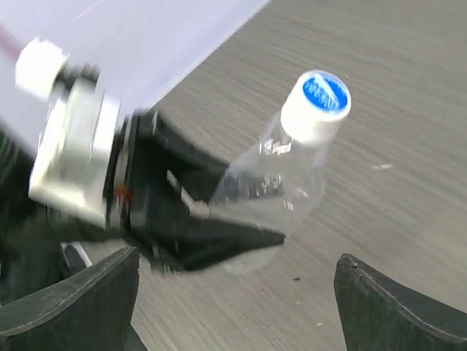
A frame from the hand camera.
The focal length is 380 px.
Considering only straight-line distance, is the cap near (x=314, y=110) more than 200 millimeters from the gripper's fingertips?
No.
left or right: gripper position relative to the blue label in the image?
left
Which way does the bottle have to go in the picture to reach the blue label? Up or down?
up
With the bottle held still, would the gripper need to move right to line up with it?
Yes.
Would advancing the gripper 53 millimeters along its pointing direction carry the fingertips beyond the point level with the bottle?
No.
